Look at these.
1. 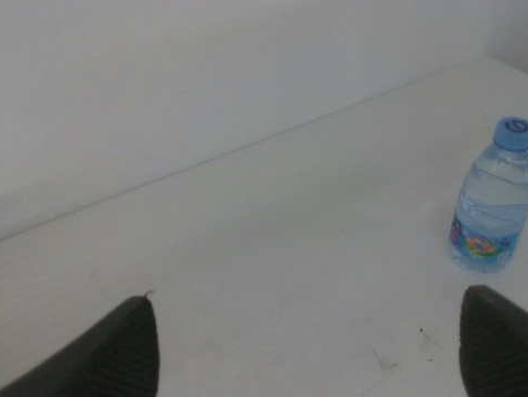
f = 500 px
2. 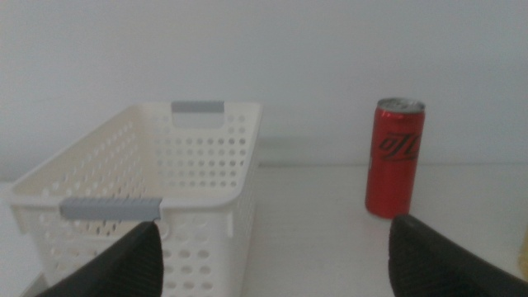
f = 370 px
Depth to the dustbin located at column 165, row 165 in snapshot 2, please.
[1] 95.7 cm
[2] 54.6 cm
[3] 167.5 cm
2
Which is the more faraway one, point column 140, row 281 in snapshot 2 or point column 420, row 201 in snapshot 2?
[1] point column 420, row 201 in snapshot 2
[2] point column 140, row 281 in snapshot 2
1
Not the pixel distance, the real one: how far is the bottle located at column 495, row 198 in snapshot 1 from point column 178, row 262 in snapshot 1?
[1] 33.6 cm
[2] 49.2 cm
1
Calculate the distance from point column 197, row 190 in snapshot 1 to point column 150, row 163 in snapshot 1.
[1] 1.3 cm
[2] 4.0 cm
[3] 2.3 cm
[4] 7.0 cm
4
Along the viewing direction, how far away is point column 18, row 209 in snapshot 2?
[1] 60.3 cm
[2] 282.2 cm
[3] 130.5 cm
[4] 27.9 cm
4
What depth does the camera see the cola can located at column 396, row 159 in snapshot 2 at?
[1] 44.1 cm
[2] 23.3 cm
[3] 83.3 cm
1
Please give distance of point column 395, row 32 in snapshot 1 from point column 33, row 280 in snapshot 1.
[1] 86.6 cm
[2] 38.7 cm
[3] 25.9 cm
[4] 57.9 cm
4
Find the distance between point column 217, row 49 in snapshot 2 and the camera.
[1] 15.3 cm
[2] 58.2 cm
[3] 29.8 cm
2
